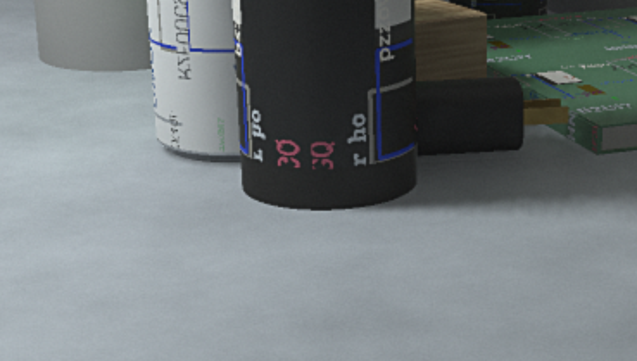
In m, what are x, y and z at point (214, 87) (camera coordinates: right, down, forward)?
(-0.038, -0.034, 0.530)

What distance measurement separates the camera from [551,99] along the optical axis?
21.73 inches

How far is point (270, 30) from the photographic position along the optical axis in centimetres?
47.2

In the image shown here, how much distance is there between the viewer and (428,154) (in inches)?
21.25

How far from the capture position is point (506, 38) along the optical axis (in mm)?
687

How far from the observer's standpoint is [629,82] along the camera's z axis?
59.7 cm

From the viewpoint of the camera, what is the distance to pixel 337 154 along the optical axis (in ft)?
1.574

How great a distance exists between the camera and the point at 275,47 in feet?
1.552

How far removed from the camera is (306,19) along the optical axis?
0.466 meters

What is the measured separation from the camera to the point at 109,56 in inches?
27.24

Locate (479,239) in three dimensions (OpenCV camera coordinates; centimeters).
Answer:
(5.1, 1.9, 45.3)
